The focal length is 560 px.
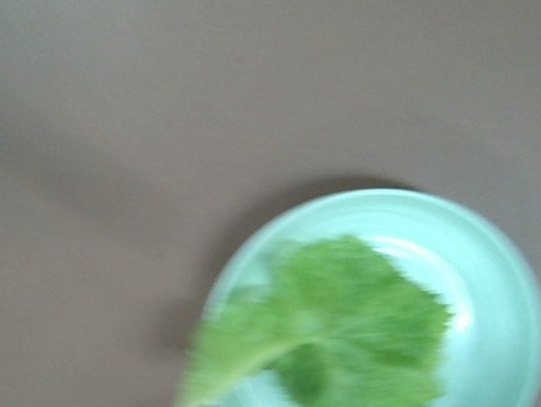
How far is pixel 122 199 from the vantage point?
13.11 inches

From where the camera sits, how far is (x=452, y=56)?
0.339m

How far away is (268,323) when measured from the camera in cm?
32.0

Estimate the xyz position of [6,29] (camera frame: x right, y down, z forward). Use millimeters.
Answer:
(-153, -101, 317)

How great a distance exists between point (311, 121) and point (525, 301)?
16.1 cm

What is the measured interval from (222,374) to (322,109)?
163 millimetres

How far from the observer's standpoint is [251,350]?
312 millimetres

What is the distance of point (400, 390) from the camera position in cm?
33.7

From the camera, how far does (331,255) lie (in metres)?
0.334

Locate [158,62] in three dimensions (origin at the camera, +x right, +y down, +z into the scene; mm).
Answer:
(-66, -81, 326)

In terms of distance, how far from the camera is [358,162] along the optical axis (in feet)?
1.121

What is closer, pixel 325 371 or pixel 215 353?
pixel 215 353

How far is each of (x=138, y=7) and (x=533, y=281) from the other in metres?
0.288

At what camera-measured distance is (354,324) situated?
0.331m

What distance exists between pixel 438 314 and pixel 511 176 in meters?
0.092

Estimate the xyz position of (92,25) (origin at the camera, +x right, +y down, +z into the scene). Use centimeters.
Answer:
(-10.3, -10.2, 32.1)

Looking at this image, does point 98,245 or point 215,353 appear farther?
point 98,245

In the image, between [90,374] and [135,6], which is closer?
[135,6]

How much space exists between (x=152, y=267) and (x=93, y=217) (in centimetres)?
4.7

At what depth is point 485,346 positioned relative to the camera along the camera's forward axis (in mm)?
347

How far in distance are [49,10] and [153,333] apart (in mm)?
202
